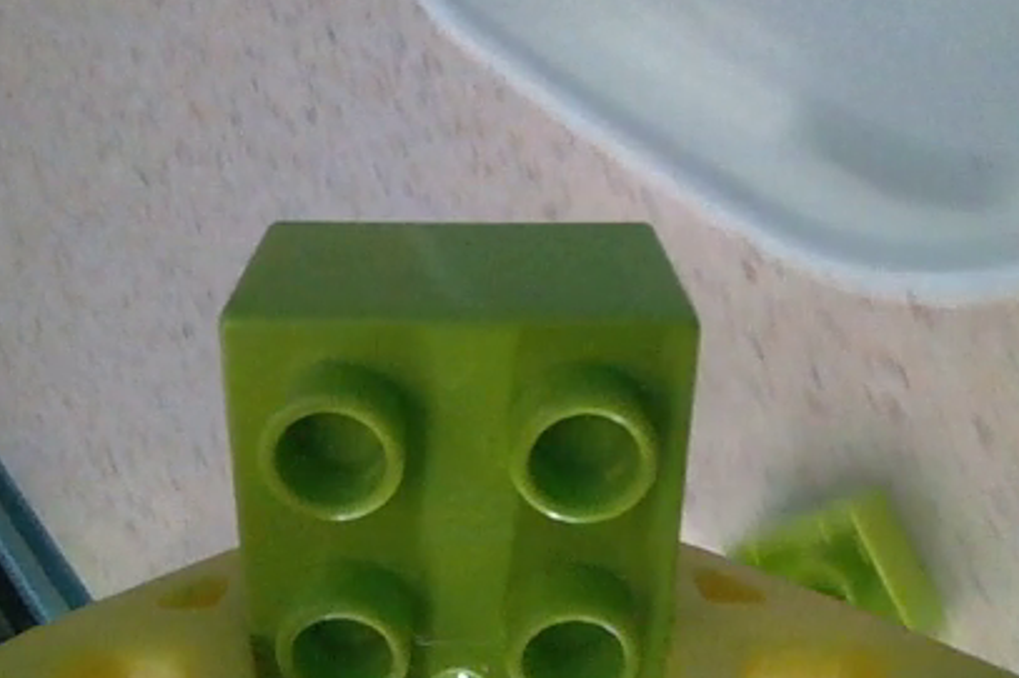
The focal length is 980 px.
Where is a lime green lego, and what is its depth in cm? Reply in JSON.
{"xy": [459, 399], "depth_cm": 6.6}
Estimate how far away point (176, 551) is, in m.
0.36
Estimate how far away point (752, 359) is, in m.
0.23
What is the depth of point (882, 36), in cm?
20.4
